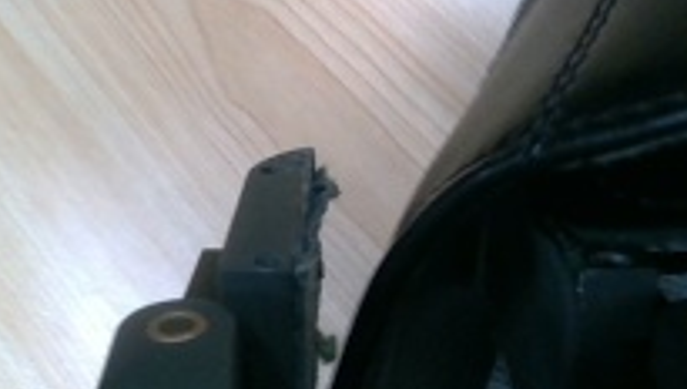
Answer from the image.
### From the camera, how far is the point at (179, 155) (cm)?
Approximately 18.6 cm.

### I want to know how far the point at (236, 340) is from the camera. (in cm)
Approximately 7.0 cm.

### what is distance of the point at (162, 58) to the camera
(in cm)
Approximately 19.1 cm.

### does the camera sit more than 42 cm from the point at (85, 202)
No.

